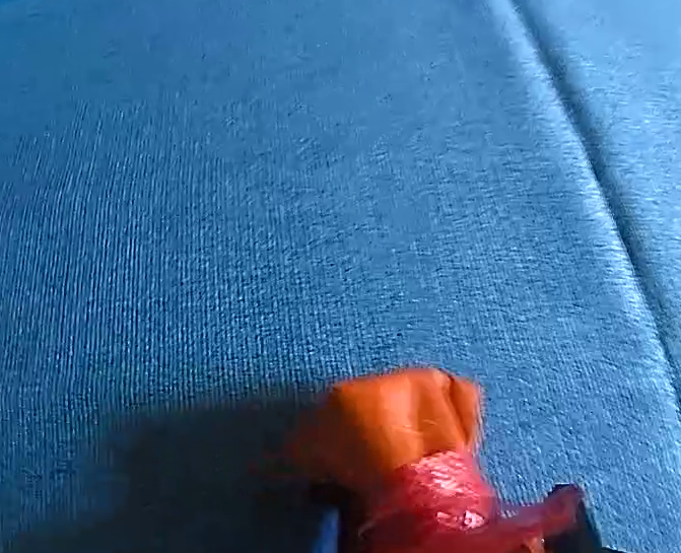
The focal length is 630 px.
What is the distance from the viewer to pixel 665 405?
14.9cm

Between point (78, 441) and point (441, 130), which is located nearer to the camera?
point (78, 441)

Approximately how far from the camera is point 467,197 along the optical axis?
0.18 meters

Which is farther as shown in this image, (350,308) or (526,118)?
(526,118)

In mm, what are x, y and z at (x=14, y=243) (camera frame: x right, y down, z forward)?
(-99, -12, 170)

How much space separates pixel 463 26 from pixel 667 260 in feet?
0.41

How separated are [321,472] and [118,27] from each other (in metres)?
0.20

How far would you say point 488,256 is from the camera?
17.2 centimetres

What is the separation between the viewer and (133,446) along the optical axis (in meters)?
0.14

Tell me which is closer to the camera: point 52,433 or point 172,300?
point 52,433

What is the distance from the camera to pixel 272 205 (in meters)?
0.18

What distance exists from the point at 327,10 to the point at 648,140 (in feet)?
0.44

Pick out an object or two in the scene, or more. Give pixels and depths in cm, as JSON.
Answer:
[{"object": "blue tablecloth", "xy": [337, 152], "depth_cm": 19.1}]

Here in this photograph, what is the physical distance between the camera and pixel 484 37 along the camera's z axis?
9.05 inches

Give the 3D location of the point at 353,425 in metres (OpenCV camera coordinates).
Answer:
(0.002, 0.028, 0.115)

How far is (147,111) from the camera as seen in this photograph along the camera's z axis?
199 millimetres

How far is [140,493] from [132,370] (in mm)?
31

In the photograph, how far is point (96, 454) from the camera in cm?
13.8
